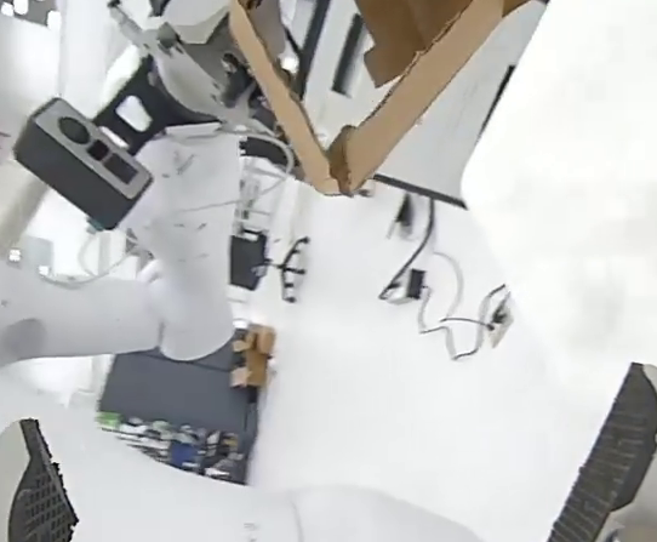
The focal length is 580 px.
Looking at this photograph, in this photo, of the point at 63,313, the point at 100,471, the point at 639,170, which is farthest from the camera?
the point at 63,313

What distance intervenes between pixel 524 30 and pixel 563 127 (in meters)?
0.425

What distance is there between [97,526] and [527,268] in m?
0.455

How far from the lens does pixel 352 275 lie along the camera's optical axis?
341.4 cm

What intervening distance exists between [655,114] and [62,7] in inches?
315.01

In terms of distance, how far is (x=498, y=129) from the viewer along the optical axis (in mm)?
728

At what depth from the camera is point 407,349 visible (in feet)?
7.986

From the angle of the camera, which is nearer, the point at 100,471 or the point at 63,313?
the point at 100,471

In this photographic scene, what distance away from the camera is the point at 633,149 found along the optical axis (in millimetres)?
492

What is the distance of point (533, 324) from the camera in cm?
55.6

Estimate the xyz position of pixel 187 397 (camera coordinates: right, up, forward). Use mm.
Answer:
(-1279, -1100, 4965)

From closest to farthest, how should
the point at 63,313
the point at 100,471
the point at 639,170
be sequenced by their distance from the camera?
the point at 100,471
the point at 639,170
the point at 63,313

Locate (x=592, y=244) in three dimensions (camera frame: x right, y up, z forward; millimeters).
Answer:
(223, 22, 508)

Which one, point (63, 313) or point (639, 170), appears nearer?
point (639, 170)

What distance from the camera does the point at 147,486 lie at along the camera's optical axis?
40.6cm

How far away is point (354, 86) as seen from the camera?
3.267ft

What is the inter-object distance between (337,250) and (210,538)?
3.480 metres

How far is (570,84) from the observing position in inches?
23.94

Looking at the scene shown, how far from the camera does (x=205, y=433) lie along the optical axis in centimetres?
497.8

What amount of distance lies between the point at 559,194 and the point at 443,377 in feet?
5.178

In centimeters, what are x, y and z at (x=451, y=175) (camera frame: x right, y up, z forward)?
(20.8, 16.4, 108.5)

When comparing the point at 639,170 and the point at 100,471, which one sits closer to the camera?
the point at 100,471

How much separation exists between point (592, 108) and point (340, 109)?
1.708ft
